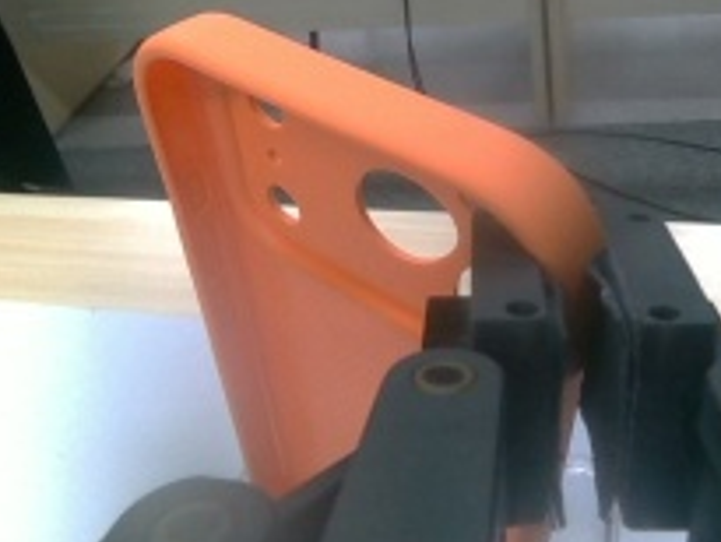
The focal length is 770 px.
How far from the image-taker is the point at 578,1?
1329 mm

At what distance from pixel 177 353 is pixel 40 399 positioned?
5.8 centimetres

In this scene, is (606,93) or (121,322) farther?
(606,93)

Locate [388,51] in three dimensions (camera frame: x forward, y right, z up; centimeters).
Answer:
(176.7, 6.9, 51.4)

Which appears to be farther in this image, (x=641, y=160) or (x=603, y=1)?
(x=641, y=160)

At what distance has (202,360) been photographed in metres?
0.348

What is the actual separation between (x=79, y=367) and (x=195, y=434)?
74 mm

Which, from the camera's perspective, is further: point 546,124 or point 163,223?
point 546,124

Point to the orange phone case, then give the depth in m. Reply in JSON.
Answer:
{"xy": [328, 269], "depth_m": 0.149}

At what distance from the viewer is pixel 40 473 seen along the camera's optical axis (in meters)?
0.326

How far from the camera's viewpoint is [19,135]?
144.6 cm

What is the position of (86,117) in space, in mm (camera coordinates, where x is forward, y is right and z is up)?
(2001, -665, 383)

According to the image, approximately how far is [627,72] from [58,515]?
1.549m

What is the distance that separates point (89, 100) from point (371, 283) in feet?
6.845

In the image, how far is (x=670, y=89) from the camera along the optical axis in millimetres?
1567

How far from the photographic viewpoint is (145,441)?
325 millimetres

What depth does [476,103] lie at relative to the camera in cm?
166.6

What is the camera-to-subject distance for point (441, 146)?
93 millimetres
